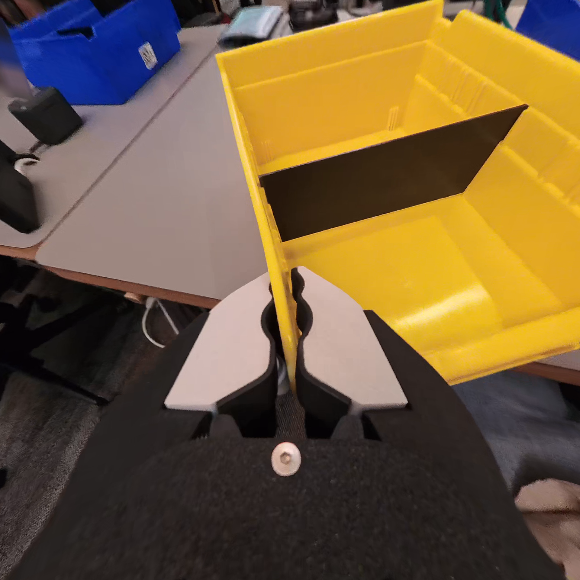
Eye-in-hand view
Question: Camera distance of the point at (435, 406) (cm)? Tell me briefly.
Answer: Somewhere near 6.2 centimeters.

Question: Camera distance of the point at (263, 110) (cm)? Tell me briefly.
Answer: Somewhere near 24.8 centimeters.

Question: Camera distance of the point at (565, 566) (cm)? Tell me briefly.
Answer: Somewhere near 15.9 centimeters.

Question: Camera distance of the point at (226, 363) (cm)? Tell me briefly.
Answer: Somewhere near 7.3 centimeters.

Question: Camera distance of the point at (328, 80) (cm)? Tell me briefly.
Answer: Somewhere near 24.0 centimeters.

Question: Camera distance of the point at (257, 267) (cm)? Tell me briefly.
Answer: Somewhere near 23.9 centimeters.

